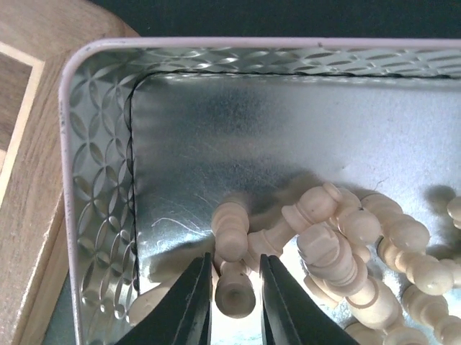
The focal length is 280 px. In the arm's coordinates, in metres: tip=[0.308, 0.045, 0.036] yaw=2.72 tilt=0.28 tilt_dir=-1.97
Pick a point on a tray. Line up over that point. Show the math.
Tray: pixel (173, 127)
Where the gripper would land: (235, 271)
Gap right in the picture ≈ -0.025 m
Gap up in the picture ≈ 0.048 m
Picture right, in the arm's axes = (cos(yaw), sin(yaw)) = (cos(2.72), sin(2.72)) = (-0.912, 0.409)
Picture up, in the arm's axes = (-sin(yaw), cos(yaw)) = (-0.409, -0.912)
Move = gap right * picture right + gap up * picture up = -0.025 * (-0.912, 0.409) + 0.048 * (-0.409, -0.912) = (0.003, -0.054) m
Goal = tip + move = (0.308, 0.045) + (0.003, -0.054) = (0.311, -0.009) m
Distance to move = sqrt(0.003^2 + (-0.054)^2) = 0.054 m
Lined up before moving (within 0.02 m)? 0.054 >= 0.02, so no
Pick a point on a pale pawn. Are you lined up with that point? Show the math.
Pale pawn: pixel (426, 309)
Where the gripper would land: (235, 271)
Gap right in the picture ≈ 0.076 m
Gap up in the picture ≈ -0.024 m
Picture right, in the arm's axes = (cos(yaw), sin(yaw)) = (cos(2.72), sin(2.72)) = (-0.912, 0.409)
Picture up, in the arm's axes = (-sin(yaw), cos(yaw)) = (-0.409, -0.912)
Move = gap right * picture right + gap up * picture up = 0.076 * (-0.912, 0.409) + (-0.024) * (-0.409, -0.912) = (-0.059, 0.053) m
Goal = tip + move = (0.308, 0.045) + (-0.059, 0.053) = (0.249, 0.098) m
Distance to move = sqrt((-0.059)^2 + 0.053^2) = 0.079 m
Lined up (within 0.02 m)? 0.079 >= 0.02, so no
